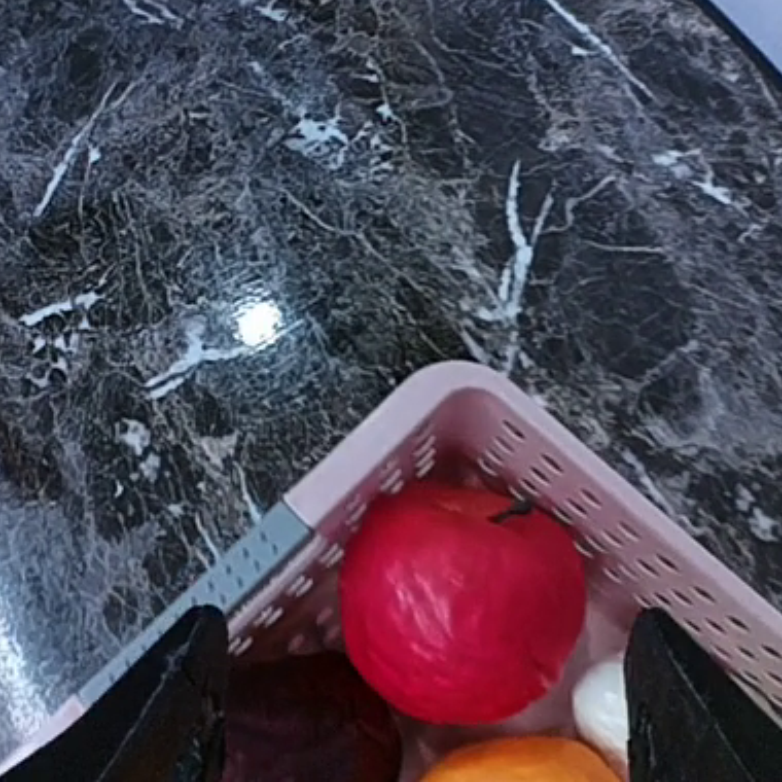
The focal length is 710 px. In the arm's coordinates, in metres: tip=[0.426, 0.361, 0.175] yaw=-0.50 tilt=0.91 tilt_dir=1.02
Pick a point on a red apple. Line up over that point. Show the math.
Red apple: pixel (459, 585)
Going straight down, the gripper lands at: (408, 634)
Offset right in the picture ≈ 0.013 m
Offset up in the picture ≈ 0.013 m
Picture right, in the arm's axes = (cos(yaw), sin(yaw)) = (cos(-0.50), sin(-0.50)) = (0.878, -0.479)
Picture up, in the arm's axes = (-sin(yaw), cos(yaw)) = (0.479, 0.878)
Move = offset right × picture right + offset up × picture up = 0.013 × (0.878, -0.479) + 0.013 × (0.479, 0.878) = (0.018, 0.005) m
Goal = tip + move = (0.426, 0.361) + (0.018, 0.005) = (0.444, 0.366) m
Length of the move = √(0.018² + 0.005²) = 0.019 m
Lined up to begin with (within 0.02 m)? 0.019 < 0.02, so yes
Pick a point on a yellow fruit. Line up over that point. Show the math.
Yellow fruit: pixel (519, 756)
Going straight down, the gripper lands at: (408, 634)
Offset right in the picture ≈ 0.034 m
Offset up in the picture ≈ -0.039 m
Picture right, in the arm's axes = (cos(yaw), sin(yaw)) = (cos(-0.50), sin(-0.50)) = (0.878, -0.479)
Picture up, in the arm's axes = (-sin(yaw), cos(yaw)) = (0.479, 0.878)
Move = offset right × picture right + offset up × picture up = 0.034 × (0.878, -0.479) + (-0.039) × (0.479, 0.878) = (0.011, -0.051) m
Goal = tip + move = (0.426, 0.361) + (0.011, -0.051) = (0.437, 0.310) m
Length of the move = √(0.011² + (-0.051)²) = 0.052 m
Lined up to begin with (within 0.02 m)? 0.052 ≥ 0.02, so no
